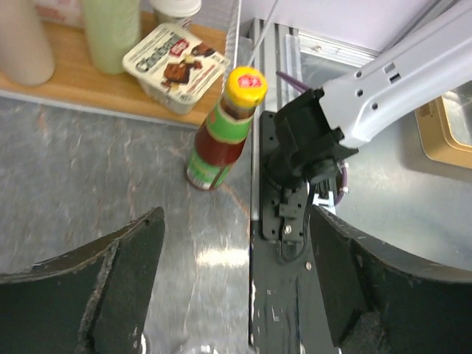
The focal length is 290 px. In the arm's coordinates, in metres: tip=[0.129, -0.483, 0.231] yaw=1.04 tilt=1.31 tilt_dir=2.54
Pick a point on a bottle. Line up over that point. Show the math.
Bottle: at (222, 133)
Spot straight below the gripper: (193, 270)
Error right in the picture ≈ 0.006 m
Error up in the picture ≈ 0.102 m
Picture right, in the arm's axes = (cos(yaw), sin(yaw)) = (cos(1.04), sin(1.04)) = (0.506, 0.862)
Picture up, in the arm's axes = (-sin(yaw), cos(yaw)) = (-0.862, 0.506)
Move = error right × picture right + error up × picture up = 0.006 × (0.506, 0.862) + 0.102 × (-0.862, 0.506) = (-0.085, 0.057) m
Goal = tip + move = (0.129, -0.483) + (-0.085, 0.057) = (0.044, -0.426) m
Length of the move = √((-0.085)² + 0.057²) = 0.102 m
Lined up before the move (within 0.02 m)? 0.102 ≥ 0.02, so no
